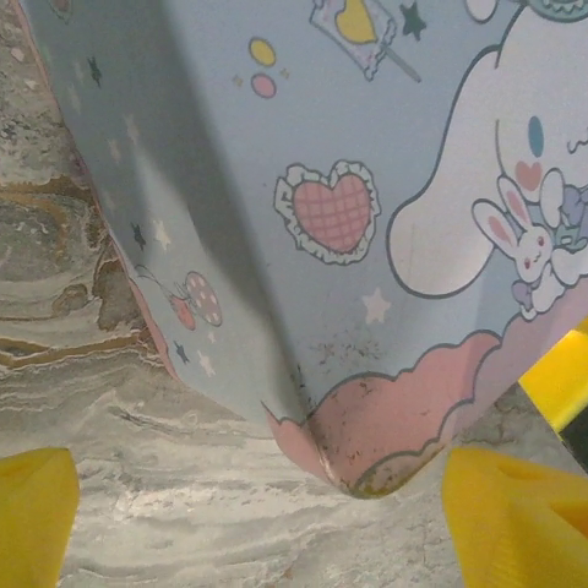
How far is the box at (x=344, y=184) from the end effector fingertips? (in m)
0.06 m

